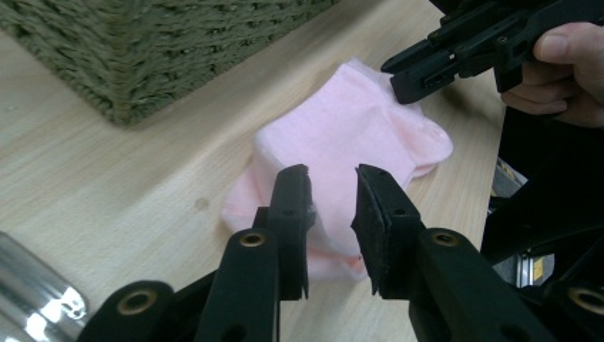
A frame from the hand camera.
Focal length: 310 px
**I'd like to know the distance between point (312, 161) and the sock seen at (349, 128). (Unit: centimeters) Roughly is fine.**
Around 4 cm

**Depth comparison between point (359, 160) and point (376, 258): which is farther?**
Point (359, 160)

**distance from camera to the sock seen at (349, 128) in centimeters? Roughly is fine.**
Around 19 cm

**Figure out whether point (272, 110) or point (121, 230) is nearer the camera.**
Point (121, 230)

